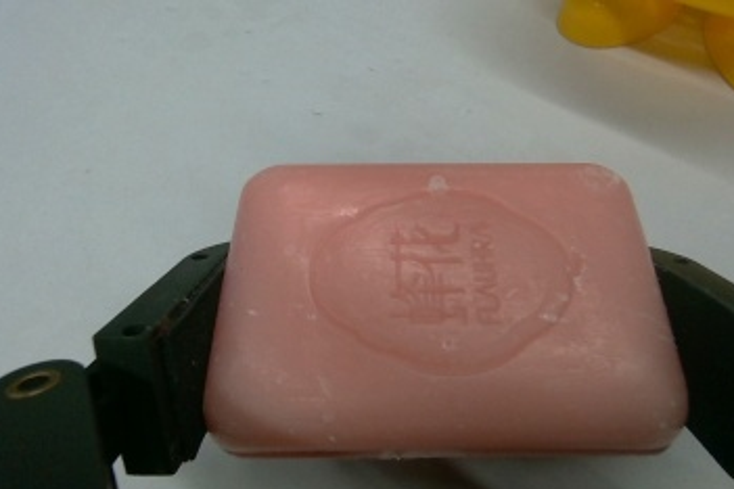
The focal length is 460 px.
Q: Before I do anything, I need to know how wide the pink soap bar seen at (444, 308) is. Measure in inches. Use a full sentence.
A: A grasp on the pink soap bar seen at (444, 308) requires a jaw opening of about 2 inches.
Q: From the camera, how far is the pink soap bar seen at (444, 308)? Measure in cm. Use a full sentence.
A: The camera sees the pink soap bar seen at (444, 308) at a depth of 7 centimetres.
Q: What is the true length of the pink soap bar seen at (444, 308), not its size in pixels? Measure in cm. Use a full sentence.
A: The object referred to as the pink soap bar seen at (444, 308) is roughly 7 centimetres long.
